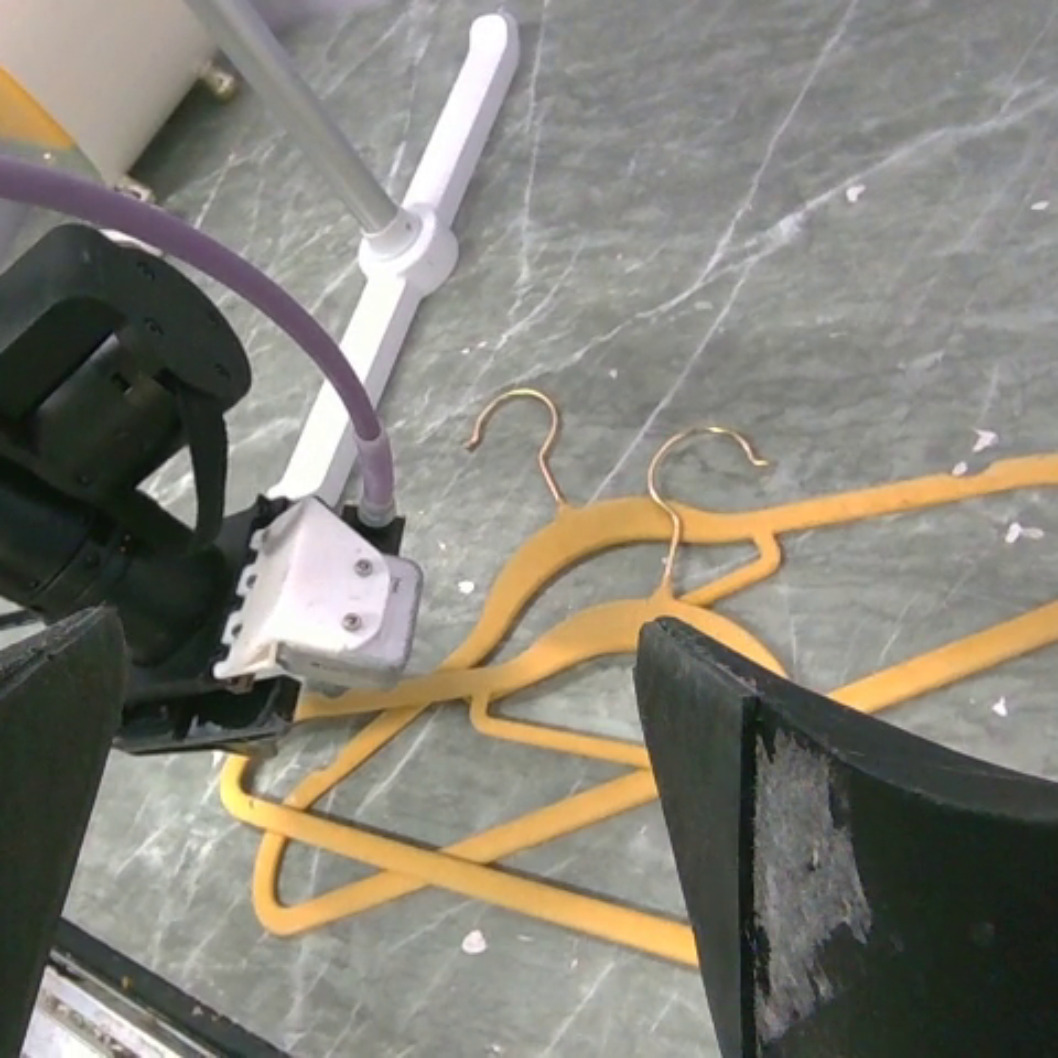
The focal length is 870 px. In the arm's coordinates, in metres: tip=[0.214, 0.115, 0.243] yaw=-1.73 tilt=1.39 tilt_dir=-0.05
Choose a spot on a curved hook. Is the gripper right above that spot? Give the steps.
Curved hook: pixel (512, 395)
Going straight down, the gripper lands at: (711, 817)
Gap right in the image ≈ -0.072 m
Gap up in the image ≈ 0.222 m
Image right, in the arm's axes = (cos(yaw), sin(yaw)) = (cos(-1.73), sin(-1.73)) = (-0.159, -0.987)
Image up, in the arm's axes = (-sin(yaw), cos(yaw)) = (0.987, -0.159)
Move = gap right · image right + gap up · image up = -0.072 · (-0.159, -0.987) + 0.222 · (0.987, -0.159) = (0.231, 0.036) m
New position = tip + move = (0.214, 0.115) + (0.231, 0.036) = (0.445, 0.151) m
Distance to move = √(0.231² + 0.036²) = 0.234 m
Lined up (within 0.02 m)? 0.234 ≥ 0.02, so no
